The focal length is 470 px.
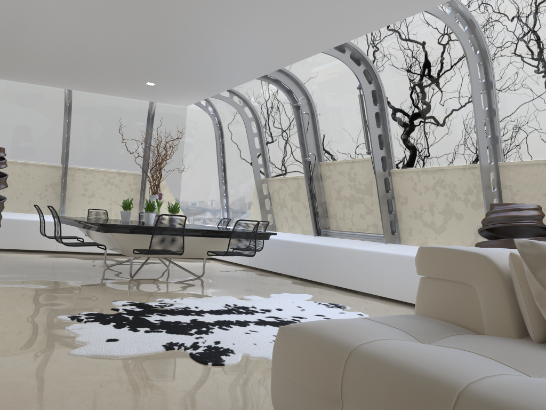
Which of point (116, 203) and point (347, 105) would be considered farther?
point (116, 203)

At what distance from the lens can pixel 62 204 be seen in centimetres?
955

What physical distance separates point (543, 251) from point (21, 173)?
369 inches

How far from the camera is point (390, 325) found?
2.16m

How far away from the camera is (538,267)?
6.70 feet

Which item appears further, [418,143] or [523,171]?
[418,143]

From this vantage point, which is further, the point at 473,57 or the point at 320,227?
the point at 320,227

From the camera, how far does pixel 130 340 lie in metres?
3.34

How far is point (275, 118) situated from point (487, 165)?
4.18 metres

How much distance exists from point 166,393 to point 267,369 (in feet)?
2.40

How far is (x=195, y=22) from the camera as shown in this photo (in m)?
4.87

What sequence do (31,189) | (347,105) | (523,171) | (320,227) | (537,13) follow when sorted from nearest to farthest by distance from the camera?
(537,13) < (523,171) < (347,105) < (320,227) < (31,189)

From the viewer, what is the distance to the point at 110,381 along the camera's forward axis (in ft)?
8.30

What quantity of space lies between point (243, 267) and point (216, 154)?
2717mm

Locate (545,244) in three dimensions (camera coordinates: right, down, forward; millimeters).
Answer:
(1195, 172, 2072)

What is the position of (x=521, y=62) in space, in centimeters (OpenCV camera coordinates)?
(252, -144, 480)

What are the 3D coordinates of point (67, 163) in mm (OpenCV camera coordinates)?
(-4086, -824, 9424)

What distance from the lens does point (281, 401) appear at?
6.66 feet

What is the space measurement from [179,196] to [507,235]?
721 centimetres

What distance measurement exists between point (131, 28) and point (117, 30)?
21 centimetres

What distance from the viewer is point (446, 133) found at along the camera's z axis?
5687 mm

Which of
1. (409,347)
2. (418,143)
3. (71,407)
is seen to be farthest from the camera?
(418,143)

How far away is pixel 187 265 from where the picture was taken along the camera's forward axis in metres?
8.70
